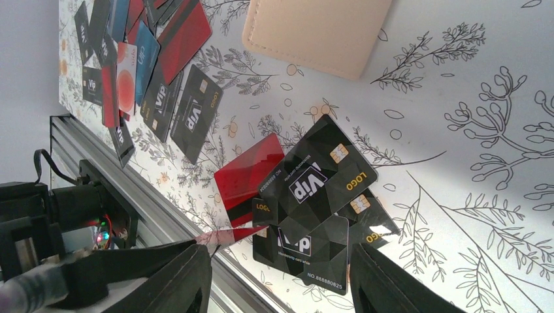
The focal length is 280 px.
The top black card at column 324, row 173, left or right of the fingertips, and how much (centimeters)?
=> That's 2.6 cm right.
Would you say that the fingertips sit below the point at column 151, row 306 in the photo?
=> No.
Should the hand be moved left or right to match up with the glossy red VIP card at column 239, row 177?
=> Should be left.
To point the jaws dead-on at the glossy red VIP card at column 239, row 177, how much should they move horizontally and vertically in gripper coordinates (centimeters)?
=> You'd move 3.9 cm left and 4.6 cm down.
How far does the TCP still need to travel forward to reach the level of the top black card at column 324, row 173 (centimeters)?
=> Around 9.4 cm forward.
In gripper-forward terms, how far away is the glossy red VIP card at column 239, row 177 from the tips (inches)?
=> It's 5.4 in.
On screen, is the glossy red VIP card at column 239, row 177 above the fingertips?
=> Yes.
